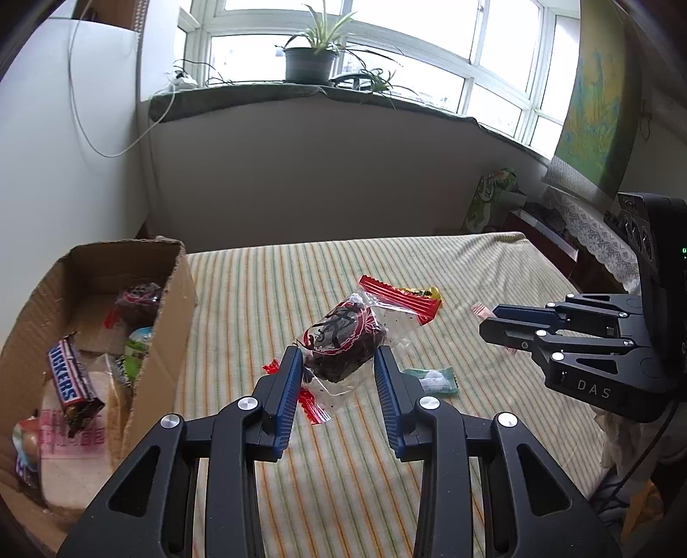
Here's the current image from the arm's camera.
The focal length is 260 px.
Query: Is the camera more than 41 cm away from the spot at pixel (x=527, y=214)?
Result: Yes
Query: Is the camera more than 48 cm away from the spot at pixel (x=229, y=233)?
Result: Yes
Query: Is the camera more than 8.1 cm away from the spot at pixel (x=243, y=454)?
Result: No
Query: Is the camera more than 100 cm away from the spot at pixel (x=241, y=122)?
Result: No
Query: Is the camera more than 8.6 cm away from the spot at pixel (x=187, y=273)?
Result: Yes
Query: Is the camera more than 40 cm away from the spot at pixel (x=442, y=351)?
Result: No
